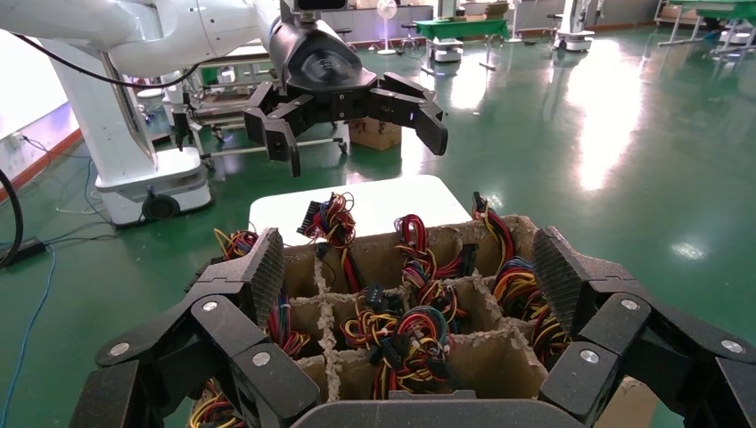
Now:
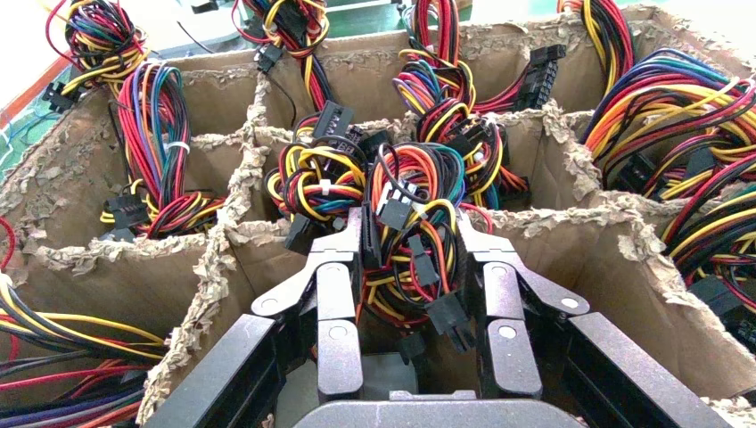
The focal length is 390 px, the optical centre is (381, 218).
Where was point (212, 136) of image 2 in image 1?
[301, 299]
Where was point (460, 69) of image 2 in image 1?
[428, 254]
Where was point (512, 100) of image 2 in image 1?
[455, 268]
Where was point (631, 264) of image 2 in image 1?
[517, 351]
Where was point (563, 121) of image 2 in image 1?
[482, 282]
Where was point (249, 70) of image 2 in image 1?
[308, 255]
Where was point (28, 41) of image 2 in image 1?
out of view
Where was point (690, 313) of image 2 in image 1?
[538, 368]
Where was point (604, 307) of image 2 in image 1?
[511, 373]
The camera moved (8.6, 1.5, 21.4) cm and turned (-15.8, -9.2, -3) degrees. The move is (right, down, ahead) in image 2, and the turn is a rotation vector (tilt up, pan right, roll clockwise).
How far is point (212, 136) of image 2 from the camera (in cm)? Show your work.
In image 1: (301, 299)
Lens distortion: small
Corrected for the turn = (301, 299) rotated by (15.8, 9.2, 3) degrees = (365, 187)
Parallax in x = 365 − 212 = 153 px
Pixels from centre = 365 − 381 = -16 px
Depth = (focal length × move right − pixels from centre × move ahead) / parallax = (390 × 8.6 − (-16) × 21.4) / 153 = (3354 − (-342.4)) / 153 = 3696.4 / 153 = 24.2 cm
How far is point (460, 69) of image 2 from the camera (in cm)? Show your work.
In image 1: (428, 254)
Lens distortion: small
Corrected for the turn = (428, 254) rotated by (15.8, 9.2, 3) degrees = (496, 149)
Parallax in y = 149 − 69 = 80 px
Pixels from centre = 149 − 218 = -69 px
Depth = (focal length × move down − pixels from centre × move ahead) / parallax = (390 × 1.5 − (-69) × 21.4) / 80 = (585 − (-1476.6)) / 80 = 2061.6 / 80 = 25.8 cm
